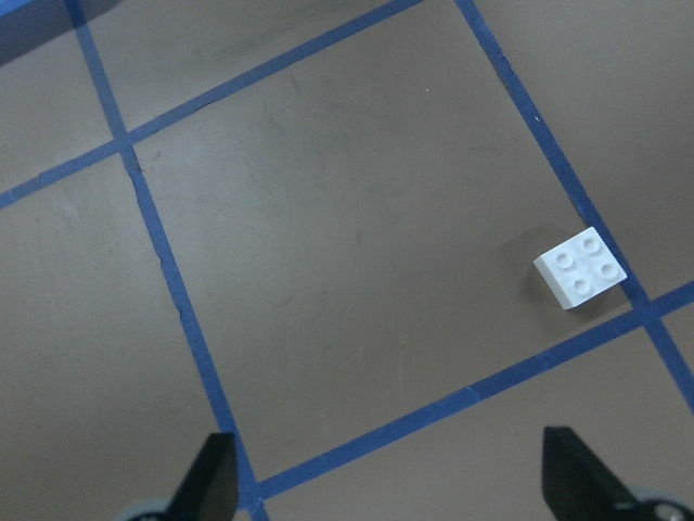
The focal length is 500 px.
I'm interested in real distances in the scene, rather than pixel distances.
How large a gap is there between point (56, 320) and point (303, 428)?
0.171m

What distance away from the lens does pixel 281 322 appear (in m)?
0.299

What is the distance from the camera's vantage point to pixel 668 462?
0.258 meters

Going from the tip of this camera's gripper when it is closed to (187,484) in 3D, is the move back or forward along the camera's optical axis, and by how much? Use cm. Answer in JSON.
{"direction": "back", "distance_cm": 4.3}

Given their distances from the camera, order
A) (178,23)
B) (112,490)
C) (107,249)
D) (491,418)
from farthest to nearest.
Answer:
(178,23)
(107,249)
(112,490)
(491,418)

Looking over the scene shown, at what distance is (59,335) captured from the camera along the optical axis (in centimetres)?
31.6

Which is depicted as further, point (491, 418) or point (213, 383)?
point (213, 383)

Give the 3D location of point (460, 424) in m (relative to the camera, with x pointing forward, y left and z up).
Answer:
(0.275, -0.061, -0.090)

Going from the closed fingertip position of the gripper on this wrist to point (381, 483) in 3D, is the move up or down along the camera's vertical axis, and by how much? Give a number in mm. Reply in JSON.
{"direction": "down", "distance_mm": 64}

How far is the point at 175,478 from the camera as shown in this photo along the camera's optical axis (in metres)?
0.291

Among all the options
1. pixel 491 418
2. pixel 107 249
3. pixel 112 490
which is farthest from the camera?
pixel 107 249

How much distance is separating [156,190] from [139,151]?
0.102 ft

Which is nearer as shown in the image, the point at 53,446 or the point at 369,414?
the point at 369,414

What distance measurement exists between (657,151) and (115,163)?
1.094 ft

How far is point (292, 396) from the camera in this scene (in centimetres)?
29.0

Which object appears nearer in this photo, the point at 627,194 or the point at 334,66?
the point at 627,194

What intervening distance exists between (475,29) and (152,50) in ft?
0.708

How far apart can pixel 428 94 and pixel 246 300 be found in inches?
6.62

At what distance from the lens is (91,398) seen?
1.003ft

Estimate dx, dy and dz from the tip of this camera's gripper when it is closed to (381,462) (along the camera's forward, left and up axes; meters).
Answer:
(0.117, -0.006, -0.053)

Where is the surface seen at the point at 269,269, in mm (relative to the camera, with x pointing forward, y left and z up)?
(305, 48, -6)

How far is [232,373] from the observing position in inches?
11.69

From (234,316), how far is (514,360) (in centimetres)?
16.3

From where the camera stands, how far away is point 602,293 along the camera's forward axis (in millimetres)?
277

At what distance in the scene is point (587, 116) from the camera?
296 mm

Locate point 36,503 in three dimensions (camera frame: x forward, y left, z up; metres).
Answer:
(0.298, 0.187, -0.145)

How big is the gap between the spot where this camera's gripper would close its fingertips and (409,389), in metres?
0.125
